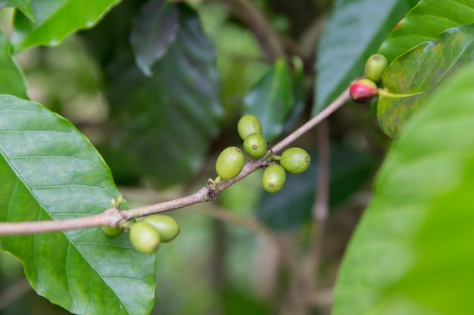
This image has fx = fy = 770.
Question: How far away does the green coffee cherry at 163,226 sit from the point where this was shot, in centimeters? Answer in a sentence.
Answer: From the lens, the green coffee cherry at 163,226 is about 31.0 centimeters away.

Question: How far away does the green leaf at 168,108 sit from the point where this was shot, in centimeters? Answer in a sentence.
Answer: From the lens, the green leaf at 168,108 is about 57.3 centimeters away.

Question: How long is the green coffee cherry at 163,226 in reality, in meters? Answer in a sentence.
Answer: Physically, the green coffee cherry at 163,226 is about 0.014 meters in length.

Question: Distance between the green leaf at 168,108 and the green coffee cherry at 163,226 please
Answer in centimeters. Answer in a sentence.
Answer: A straight line from the green leaf at 168,108 to the green coffee cherry at 163,226 would be 27.2 centimeters long.

